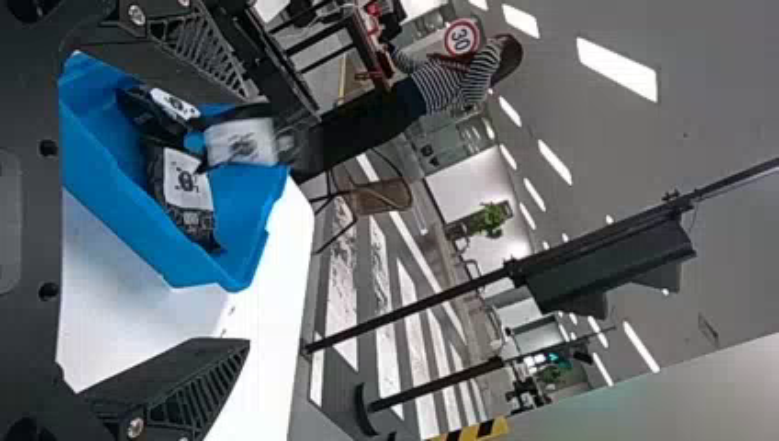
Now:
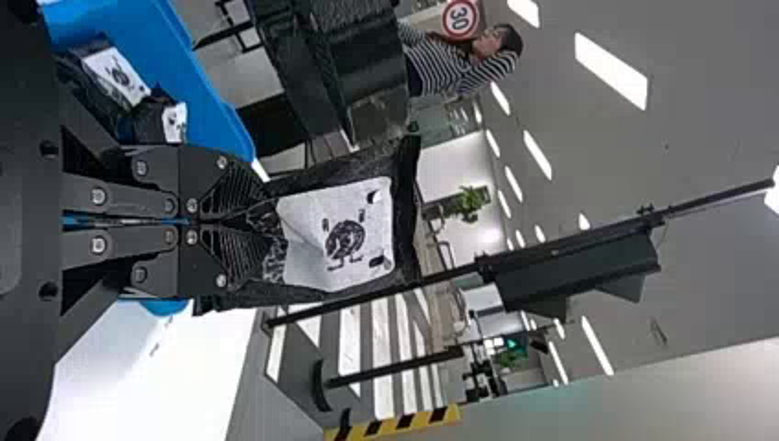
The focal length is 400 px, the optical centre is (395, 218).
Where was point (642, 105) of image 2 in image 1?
[653, 98]
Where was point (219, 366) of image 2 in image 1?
[279, 353]
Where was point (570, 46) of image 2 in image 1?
[573, 52]
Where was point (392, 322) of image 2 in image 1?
[427, 344]
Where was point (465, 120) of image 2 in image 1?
[478, 138]
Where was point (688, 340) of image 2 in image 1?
[741, 333]
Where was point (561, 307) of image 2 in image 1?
[598, 305]
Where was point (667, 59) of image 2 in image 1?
[672, 50]
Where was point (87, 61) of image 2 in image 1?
[152, 93]
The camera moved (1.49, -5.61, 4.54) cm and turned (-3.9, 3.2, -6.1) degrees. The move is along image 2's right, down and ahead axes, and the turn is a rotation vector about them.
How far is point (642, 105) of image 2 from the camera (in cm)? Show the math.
Same point in image 1: (653, 98)
Lens distortion: small
With the camera's turn undone = (653, 98) rotated by (3.9, -3.2, 6.1) degrees = (640, 99)
Shift in y = 99 - 105 = -6 px, too small to triangulate
Estimated depth ≈ 306.6 cm
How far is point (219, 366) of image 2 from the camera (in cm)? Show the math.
Same point in image 1: (279, 353)
Lens distortion: small
With the camera's turn undone = (279, 353) rotated by (3.9, -3.2, 6.1) degrees = (245, 311)
Shift in y = 311 - 366 = -55 px
Pixels from centre = 311 - 218 = 93 px
Depth = (focal length · move down - pixels from centre · move ahead) / shift = (400 · (-5.61) - 93 · 4.54) / (-55) = (-2244 - 422.22) / (-55) = -2666.22 / (-55) = 48.5 cm
